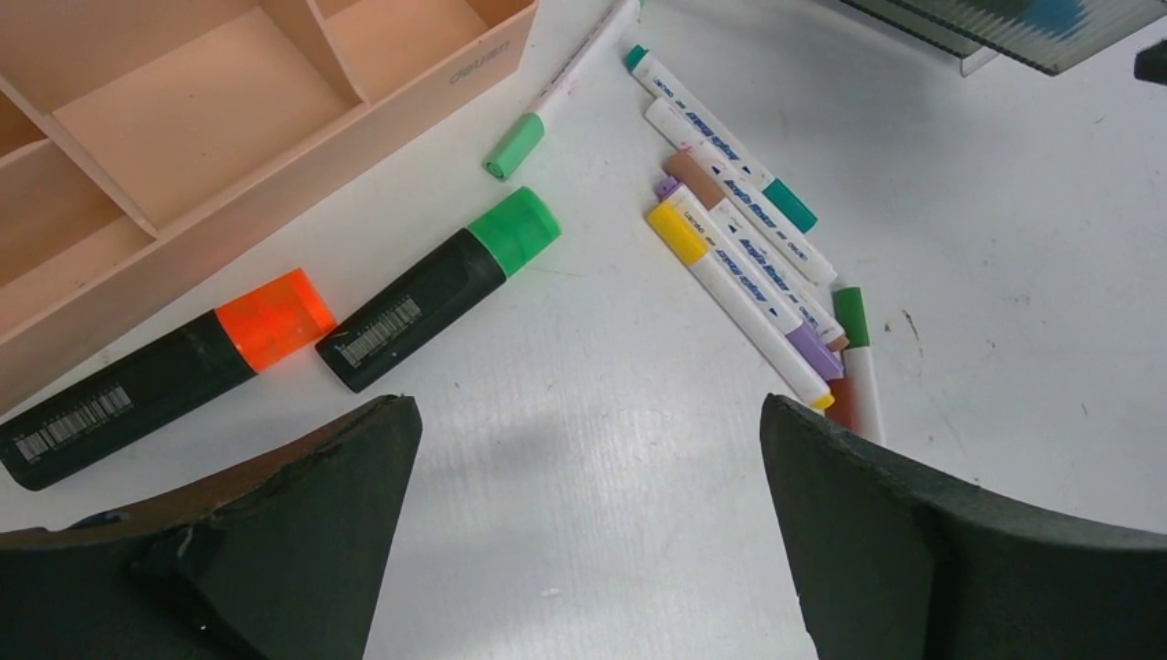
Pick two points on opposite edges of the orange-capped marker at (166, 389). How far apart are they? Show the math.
Real size: about 2.6 cm
Edges: (143, 346), (181, 415)
Size in pixels = sqrt((181 - 143)^2 + (415 - 346)^2) = 79 px
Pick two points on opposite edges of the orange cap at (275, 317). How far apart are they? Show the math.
Real size: about 2.5 cm
Edges: (259, 289), (294, 350)
Size in pixels = sqrt((294 - 259)^2 + (350 - 289)^2) = 70 px
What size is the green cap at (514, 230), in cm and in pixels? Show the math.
Real size: about 3.1 cm
Edges: (489, 251), (545, 206)
Size in pixels = sqrt((545 - 489)^2 + (251 - 206)^2) = 72 px
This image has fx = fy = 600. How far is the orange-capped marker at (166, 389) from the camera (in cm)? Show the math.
Distance from the camera = focal length * real size / size in pixels = 600 * 2.6 / 79 = 19.7 cm
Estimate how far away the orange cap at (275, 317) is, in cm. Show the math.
Distance from the camera = focal length * real size / size in pixels = 600 * 2.5 / 70 = 21.4 cm
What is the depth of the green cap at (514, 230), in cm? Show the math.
Distance from the camera = focal length * real size / size in pixels = 600 * 3.1 / 72 = 25.8 cm
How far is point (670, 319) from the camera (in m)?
0.272
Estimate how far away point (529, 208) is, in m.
0.246
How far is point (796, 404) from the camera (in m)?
0.131
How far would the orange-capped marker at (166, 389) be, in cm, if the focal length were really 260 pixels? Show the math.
Distance from the camera = focal length * real size / size in pixels = 260 * 2.6 / 79 = 8.6 cm
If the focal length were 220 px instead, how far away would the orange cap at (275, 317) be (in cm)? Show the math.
Distance from the camera = focal length * real size / size in pixels = 220 * 2.5 / 70 = 7.9 cm
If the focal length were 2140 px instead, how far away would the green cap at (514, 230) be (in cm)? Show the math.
Distance from the camera = focal length * real size / size in pixels = 2140 * 3.1 / 72 = 92.1 cm
